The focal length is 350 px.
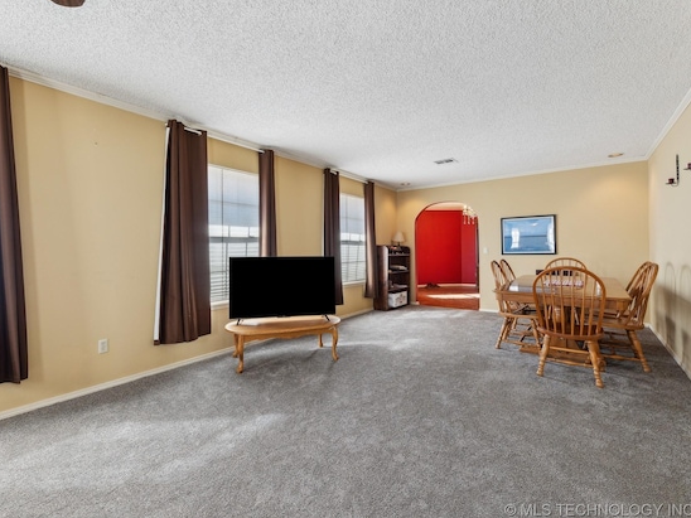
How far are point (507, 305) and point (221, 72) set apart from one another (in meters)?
3.65

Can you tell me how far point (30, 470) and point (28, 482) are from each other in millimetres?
117

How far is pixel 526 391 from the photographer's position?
287cm

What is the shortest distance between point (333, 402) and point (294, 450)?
667 mm

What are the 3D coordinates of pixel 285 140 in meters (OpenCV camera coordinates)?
(-0.74, -1.45, 4.26)

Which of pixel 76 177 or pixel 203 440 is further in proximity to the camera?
pixel 76 177

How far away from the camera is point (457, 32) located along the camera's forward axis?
2.18 meters

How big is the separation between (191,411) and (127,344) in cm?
111

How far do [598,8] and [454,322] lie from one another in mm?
4359

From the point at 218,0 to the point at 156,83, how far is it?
1.24 metres

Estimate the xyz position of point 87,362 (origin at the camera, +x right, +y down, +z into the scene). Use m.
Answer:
(-2.18, 0.87, 2.88)

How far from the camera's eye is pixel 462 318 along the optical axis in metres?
5.94

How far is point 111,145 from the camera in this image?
119 inches

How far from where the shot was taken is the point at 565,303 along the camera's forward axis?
3105 millimetres

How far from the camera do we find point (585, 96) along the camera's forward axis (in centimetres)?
316

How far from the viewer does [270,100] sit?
123 inches

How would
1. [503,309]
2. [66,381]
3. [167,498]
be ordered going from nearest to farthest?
[167,498] → [66,381] → [503,309]

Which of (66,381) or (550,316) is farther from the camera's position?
(550,316)

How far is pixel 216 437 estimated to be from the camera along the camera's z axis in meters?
2.19

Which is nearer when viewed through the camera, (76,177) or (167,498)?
(167,498)

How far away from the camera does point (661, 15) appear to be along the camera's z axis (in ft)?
6.85

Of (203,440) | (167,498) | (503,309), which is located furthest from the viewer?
(503,309)

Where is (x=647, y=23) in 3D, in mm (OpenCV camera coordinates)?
(1788, -1401, 2154)
